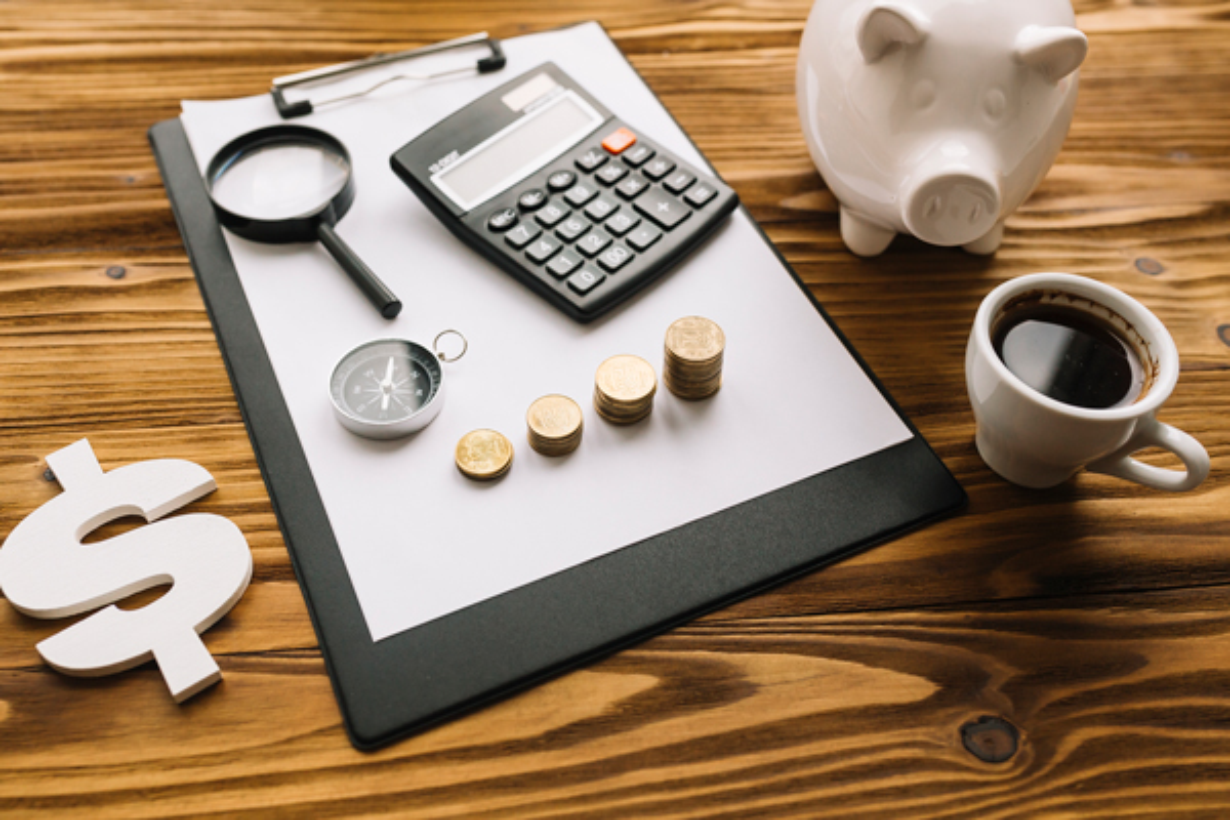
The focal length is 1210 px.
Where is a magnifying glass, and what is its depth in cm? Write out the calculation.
Pixel: (292, 195)
Edges: (230, 142), (400, 302)
Size in the image = sqrt((400 - 230)^2 + (302 - 142)^2) = 233 px
Real size ≈ 10.4 cm
Distance = focal length * real size / size in the image = 1210 * 10.4 / 233 = 54.0 cm
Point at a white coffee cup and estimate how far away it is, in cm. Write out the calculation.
Pixel: (1073, 429)
Edges: (970, 333), (1204, 476)
Size in the image = sqrt((1204 - 970)^2 + (476 - 333)^2) = 274 px
Real size ≈ 9.9 cm
Distance = focal length * real size / size in the image = 1210 * 9.9 / 274 = 43.7 cm
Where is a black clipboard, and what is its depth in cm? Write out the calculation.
Pixel: (556, 599)
Edges: (261, 470), (956, 507)
Size in the image = sqrt((956 - 261)^2 + (507 - 470)^2) = 696 px
Real size ≈ 25.7 cm
Distance = focal length * real size / size in the image = 1210 * 25.7 / 696 = 44.7 cm
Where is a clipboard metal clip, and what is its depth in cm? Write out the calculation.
Pixel: (382, 60)
Edges: (273, 97), (501, 48)
Size in the image = sqrt((501 - 273)^2 + (97 - 48)^2) = 233 px
Real size ≈ 11.5 cm
Distance = focal length * real size / size in the image = 1210 * 11.5 / 233 = 59.7 cm
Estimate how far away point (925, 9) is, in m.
0.444
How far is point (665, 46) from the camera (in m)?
0.621
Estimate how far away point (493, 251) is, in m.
0.514
